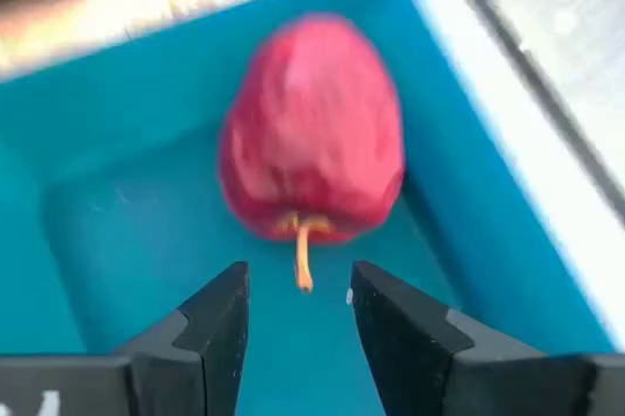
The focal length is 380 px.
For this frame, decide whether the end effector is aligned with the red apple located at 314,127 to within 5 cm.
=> Yes
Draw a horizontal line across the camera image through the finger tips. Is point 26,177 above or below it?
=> Point 26,177 appears above the finger tips in the camera image.
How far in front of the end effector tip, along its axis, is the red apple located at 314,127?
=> Close to 0.039 m.
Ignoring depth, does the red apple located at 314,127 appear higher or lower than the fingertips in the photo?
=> In the photo, the red apple located at 314,127 appears higher than the fingertips.
